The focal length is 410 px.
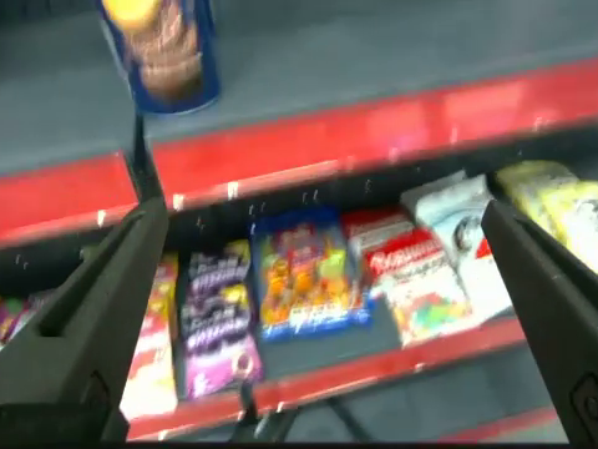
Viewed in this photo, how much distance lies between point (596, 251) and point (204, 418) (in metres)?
0.65

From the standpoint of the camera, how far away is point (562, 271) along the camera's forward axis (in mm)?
100

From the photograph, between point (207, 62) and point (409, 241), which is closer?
point (207, 62)

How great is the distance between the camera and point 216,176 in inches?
10.90

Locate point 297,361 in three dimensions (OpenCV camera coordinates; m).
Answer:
(-0.002, 0.195, 0.582)

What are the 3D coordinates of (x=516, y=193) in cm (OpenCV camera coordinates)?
(40.1, -5.6, 75.6)

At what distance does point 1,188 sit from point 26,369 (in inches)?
9.54

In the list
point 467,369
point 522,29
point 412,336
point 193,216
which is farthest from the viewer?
point 467,369

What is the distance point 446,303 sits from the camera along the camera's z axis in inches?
24.07

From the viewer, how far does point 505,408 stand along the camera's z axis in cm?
88.5

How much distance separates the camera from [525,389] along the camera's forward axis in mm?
908

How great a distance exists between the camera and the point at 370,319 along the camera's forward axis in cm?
61.2

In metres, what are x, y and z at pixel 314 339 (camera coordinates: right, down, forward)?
(0.023, 0.169, 0.598)

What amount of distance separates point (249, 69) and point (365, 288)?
410 mm

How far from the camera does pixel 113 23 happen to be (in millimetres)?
242

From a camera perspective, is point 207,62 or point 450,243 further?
point 450,243

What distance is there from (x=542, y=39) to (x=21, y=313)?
0.78m

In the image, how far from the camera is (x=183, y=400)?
55.8 cm

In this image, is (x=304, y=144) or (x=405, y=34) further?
(x=405, y=34)

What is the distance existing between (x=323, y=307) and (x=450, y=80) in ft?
1.29

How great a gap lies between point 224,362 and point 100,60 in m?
0.41

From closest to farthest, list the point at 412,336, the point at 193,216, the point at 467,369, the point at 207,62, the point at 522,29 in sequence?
the point at 207,62, the point at 522,29, the point at 412,336, the point at 193,216, the point at 467,369

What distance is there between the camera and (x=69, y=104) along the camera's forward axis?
0.32 meters
